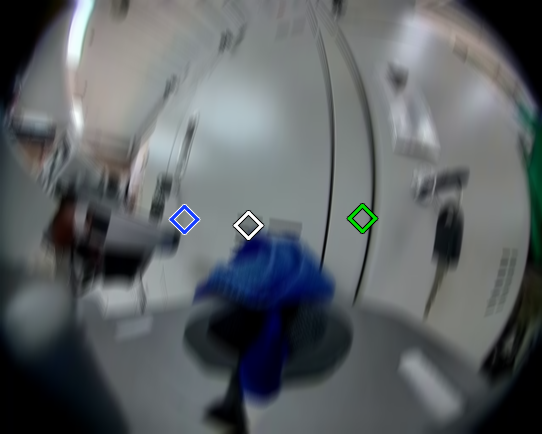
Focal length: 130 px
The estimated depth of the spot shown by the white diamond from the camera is 12.0 centimeters.
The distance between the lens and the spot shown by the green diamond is 8.0 centimeters.
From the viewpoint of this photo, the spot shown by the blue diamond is 17.1 centimeters away.
